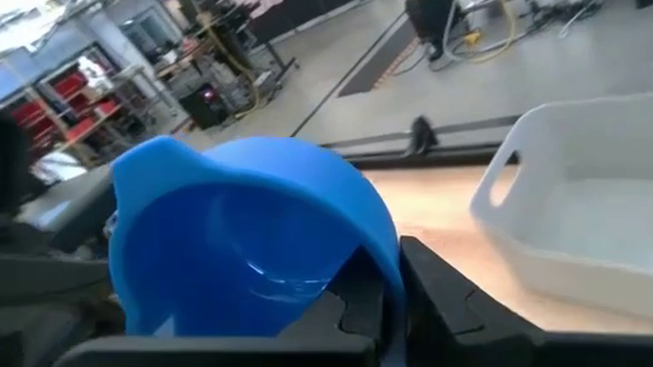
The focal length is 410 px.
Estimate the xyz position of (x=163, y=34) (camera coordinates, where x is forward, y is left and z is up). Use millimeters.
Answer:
(5325, 2056, 1880)

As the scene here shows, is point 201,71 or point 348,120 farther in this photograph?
point 201,71

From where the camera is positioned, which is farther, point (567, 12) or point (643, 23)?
point (567, 12)

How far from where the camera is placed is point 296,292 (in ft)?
0.43

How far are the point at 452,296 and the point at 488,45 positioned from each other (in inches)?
124.42

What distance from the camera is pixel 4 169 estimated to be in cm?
18.0

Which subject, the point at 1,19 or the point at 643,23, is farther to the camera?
the point at 1,19

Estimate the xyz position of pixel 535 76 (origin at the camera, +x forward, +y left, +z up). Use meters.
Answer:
(2.230, -1.167, 0.595)

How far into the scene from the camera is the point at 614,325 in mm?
256

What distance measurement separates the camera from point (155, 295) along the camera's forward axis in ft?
0.37

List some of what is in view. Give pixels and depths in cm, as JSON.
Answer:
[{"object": "bowl", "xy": [240, 234], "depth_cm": 13.0}, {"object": "pale basket", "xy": [621, 208], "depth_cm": 31.5}]

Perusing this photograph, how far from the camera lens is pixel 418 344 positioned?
74 mm

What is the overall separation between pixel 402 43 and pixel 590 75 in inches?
84.05

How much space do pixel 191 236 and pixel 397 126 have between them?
8.585 ft

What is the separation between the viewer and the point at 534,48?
8.154 feet

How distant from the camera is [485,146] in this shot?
44.8 cm

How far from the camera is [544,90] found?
6.863 ft

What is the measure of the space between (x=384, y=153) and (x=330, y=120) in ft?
9.33
